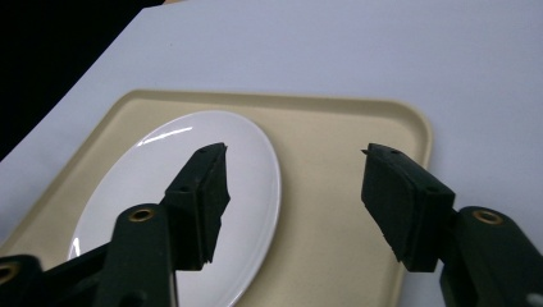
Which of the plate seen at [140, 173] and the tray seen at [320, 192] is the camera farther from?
the plate
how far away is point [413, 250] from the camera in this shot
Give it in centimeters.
7.3 centimetres
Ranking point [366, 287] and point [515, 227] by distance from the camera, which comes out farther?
point [366, 287]
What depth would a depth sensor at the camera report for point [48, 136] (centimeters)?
43.6 centimetres
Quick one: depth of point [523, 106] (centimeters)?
17.6 centimetres
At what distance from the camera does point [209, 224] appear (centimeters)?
7.9 centimetres
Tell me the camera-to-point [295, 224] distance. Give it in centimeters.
19.2 centimetres
